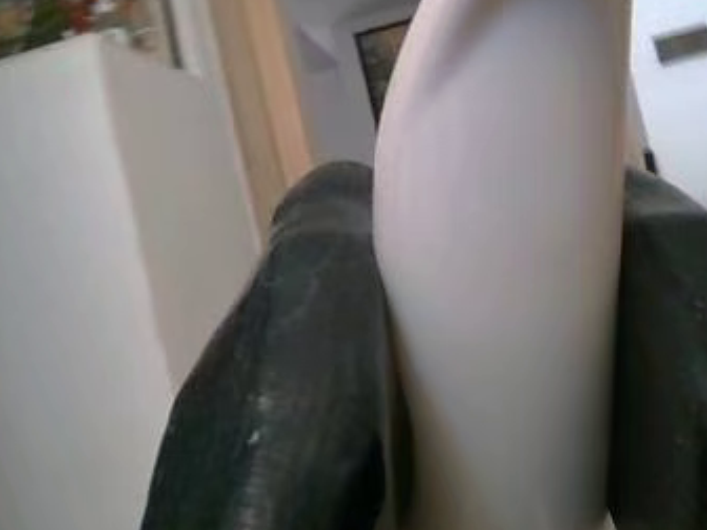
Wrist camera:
the surface at (451, 455) distance from lens = 7.2 centimeters
distance the surface at (451, 455) to the surface at (447, 425) = 0.3 centimeters
Euclidean the surface at (556, 230)–the surface at (493, 249) = 0.5 centimeters
the surface at (493, 249) camera range = 6.5 centimeters
the surface at (556, 230) distance from viewpoint = 6.4 centimeters
the surface at (447, 425) distance to camera = 7.1 centimeters
sensor-to-surface at (522, 404) distance = 6.9 centimeters
